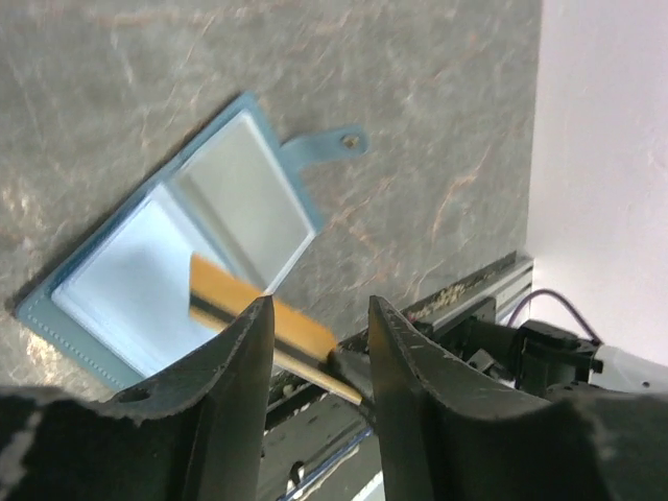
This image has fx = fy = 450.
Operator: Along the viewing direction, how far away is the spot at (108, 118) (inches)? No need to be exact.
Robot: 8
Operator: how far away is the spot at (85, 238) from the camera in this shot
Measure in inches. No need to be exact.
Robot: 8
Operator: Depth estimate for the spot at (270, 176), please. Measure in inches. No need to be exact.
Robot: 10
